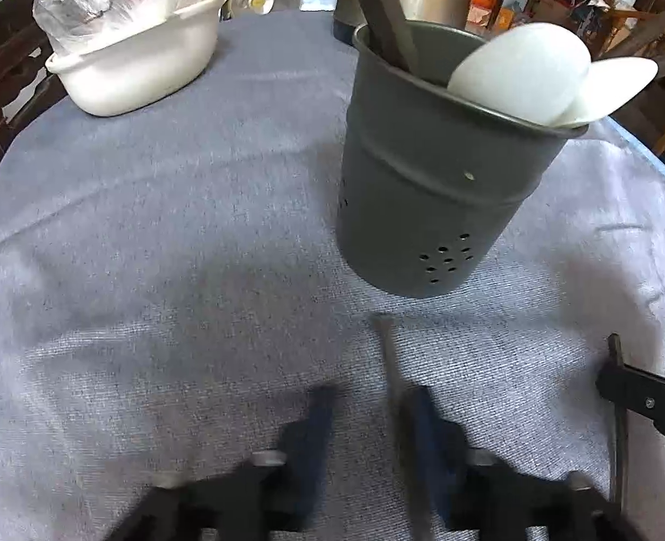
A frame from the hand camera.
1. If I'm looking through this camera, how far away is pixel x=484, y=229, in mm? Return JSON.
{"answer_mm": 109}
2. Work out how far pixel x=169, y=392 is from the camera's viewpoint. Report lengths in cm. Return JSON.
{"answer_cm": 11.9}
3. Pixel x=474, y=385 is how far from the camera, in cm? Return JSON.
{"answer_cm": 12.7}
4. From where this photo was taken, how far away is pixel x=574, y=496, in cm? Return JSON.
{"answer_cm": 5.0}
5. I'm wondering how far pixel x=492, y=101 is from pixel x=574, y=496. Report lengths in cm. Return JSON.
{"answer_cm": 10.2}
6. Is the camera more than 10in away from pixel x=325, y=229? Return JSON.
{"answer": false}
